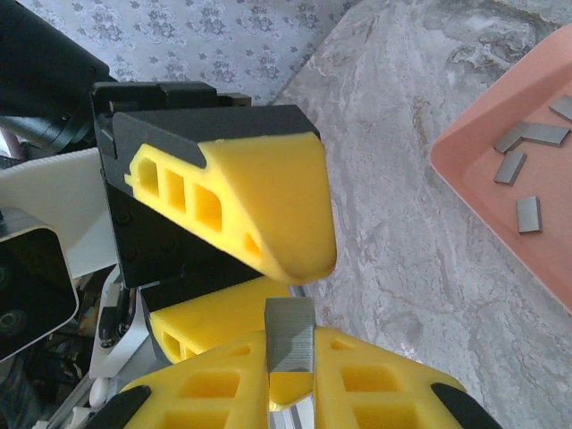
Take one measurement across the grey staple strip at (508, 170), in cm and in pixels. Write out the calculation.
True size ≈ 2.6 cm
Edges: (503, 182), (518, 151)
Apparent size = √((518 − 503)² + (182 − 151)²) = 34 px
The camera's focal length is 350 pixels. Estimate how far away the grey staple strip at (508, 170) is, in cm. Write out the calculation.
Distance = focal length × true size ÷ apparent size = 350 × 2.6 ÷ 34 = 26.8 cm
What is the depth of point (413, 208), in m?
0.32
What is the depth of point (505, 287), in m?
0.23
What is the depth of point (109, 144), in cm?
10.5
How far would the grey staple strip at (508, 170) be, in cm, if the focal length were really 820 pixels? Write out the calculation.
Distance = focal length × true size ÷ apparent size = 820 × 2.6 ÷ 34 = 62.7 cm
